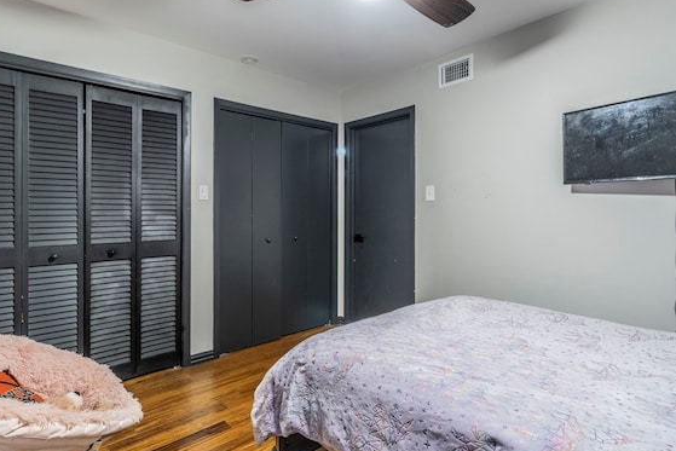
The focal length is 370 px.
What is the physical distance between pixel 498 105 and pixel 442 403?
221cm

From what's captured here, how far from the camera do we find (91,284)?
2.40 meters

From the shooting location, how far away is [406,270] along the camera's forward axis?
323 cm

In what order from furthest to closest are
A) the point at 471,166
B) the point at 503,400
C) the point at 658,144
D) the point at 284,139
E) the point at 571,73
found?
1. the point at 284,139
2. the point at 471,166
3. the point at 571,73
4. the point at 658,144
5. the point at 503,400

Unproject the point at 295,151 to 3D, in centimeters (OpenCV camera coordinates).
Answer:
(-40, -69, 349)

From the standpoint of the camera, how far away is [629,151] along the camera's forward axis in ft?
6.32

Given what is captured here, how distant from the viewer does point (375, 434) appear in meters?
1.10

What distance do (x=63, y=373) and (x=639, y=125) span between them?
2926 millimetres

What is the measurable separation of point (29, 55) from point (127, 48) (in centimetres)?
55

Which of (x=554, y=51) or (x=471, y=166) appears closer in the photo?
(x=554, y=51)

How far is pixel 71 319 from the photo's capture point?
7.62ft

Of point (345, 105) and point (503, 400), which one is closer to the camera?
point (503, 400)

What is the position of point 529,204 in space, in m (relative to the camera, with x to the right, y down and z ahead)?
(1.25, -0.14, 2.45)

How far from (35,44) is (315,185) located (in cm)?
223

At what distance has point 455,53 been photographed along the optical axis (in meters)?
2.82

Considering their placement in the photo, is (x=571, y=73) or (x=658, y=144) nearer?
(x=658, y=144)

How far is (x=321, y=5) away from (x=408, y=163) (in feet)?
4.88

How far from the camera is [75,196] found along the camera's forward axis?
7.65 ft

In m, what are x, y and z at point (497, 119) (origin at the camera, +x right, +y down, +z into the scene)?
(1.11, -0.74, 2.59)

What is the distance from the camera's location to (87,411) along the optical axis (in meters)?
1.34

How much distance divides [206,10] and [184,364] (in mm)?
2428

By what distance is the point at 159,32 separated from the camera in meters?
2.54

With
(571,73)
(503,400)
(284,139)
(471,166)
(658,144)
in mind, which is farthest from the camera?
(284,139)
